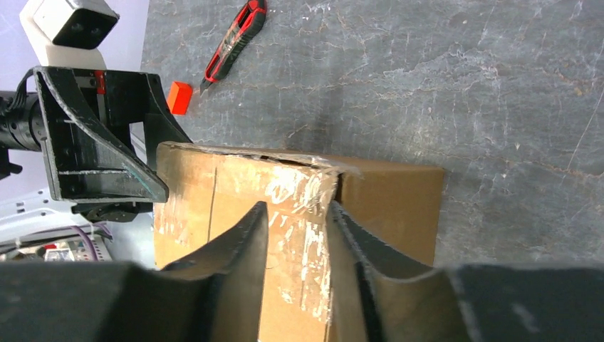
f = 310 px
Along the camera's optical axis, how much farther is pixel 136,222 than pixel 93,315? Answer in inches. 26.2in farther.
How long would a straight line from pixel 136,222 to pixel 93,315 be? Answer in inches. It's about 29.9in.
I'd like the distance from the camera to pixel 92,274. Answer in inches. That's 1.3in.
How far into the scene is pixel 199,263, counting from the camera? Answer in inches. Approximately 3.0in.
